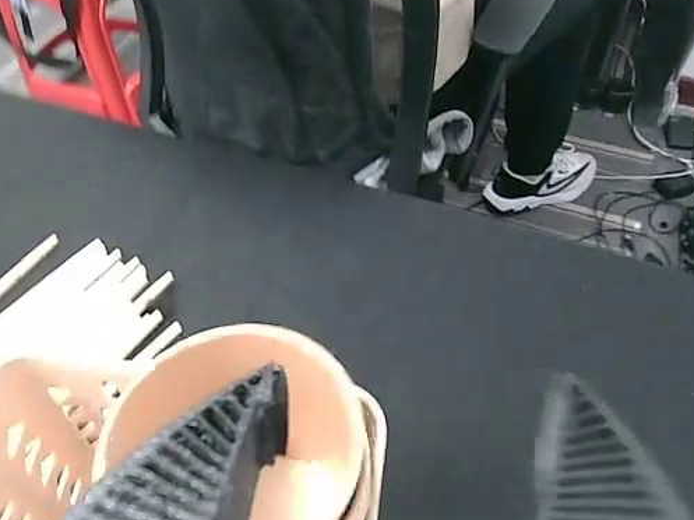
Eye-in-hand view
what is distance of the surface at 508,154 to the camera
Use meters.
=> That's 1.226 meters.
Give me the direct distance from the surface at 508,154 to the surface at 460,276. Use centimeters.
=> It's about 84.2 centimeters.
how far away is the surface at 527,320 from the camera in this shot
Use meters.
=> The depth is 0.422 meters.
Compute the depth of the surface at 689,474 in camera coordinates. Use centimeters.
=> Depth: 36.0 centimeters.
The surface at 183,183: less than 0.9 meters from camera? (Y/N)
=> Y
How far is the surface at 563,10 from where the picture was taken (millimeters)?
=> 858 millimeters.
